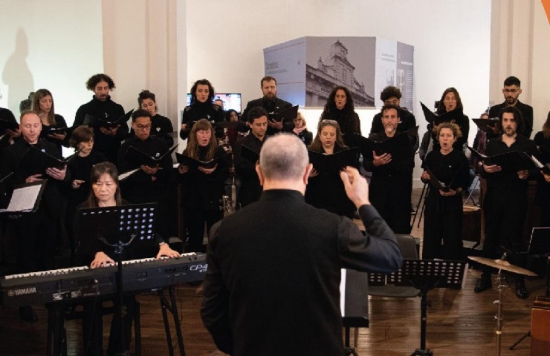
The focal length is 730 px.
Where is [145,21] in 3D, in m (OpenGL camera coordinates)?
(-1.38, 1.68, -7.75)

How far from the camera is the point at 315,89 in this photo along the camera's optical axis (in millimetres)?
12711

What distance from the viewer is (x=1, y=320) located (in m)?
5.64

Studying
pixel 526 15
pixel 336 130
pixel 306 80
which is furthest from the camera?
pixel 306 80

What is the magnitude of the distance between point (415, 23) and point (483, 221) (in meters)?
7.15

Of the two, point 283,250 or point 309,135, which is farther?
point 309,135

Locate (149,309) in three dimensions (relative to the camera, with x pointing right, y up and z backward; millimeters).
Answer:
(-1032, -1076, -5953)

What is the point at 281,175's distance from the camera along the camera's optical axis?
2.40 meters

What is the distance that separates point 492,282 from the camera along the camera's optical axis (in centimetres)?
674

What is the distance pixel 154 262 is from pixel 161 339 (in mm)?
1191

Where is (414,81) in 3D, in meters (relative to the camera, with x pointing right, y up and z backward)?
(2.66, 1.85, -13.87)

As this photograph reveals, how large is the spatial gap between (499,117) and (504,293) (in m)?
1.57

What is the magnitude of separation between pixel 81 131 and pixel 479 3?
986 centimetres

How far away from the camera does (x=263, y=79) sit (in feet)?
24.8

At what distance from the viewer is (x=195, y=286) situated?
21.8 feet

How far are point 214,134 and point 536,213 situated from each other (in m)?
3.25

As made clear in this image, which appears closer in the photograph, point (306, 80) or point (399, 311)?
point (399, 311)

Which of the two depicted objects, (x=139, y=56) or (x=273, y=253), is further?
(x=139, y=56)

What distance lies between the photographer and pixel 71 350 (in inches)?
195

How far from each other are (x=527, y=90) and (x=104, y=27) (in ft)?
14.6

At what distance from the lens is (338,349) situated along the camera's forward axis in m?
2.43

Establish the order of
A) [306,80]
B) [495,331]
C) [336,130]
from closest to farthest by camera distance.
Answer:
[495,331], [336,130], [306,80]

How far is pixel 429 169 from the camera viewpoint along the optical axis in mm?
6414
